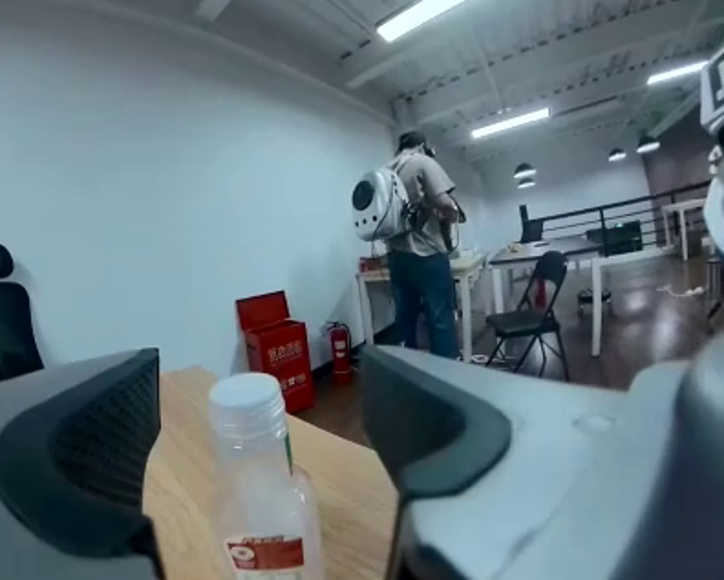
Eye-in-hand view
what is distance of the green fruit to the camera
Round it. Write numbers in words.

green fruit not visible

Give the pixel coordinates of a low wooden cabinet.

not in this picture

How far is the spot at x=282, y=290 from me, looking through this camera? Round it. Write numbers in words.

one hundred forty-four centimetres

